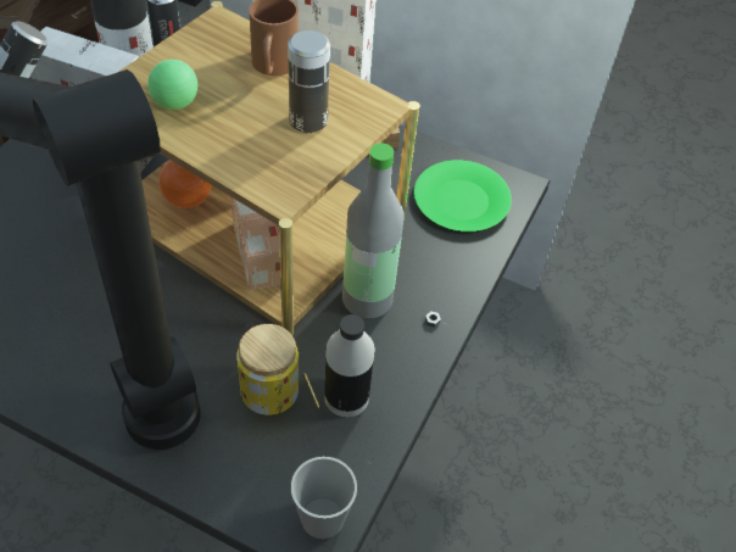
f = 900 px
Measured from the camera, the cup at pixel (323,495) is 1.13 m away.
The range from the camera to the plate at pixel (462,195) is 1.48 m.
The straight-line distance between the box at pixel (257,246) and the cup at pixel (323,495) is 0.36 m.
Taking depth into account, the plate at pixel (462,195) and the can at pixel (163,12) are 0.62 m apart.
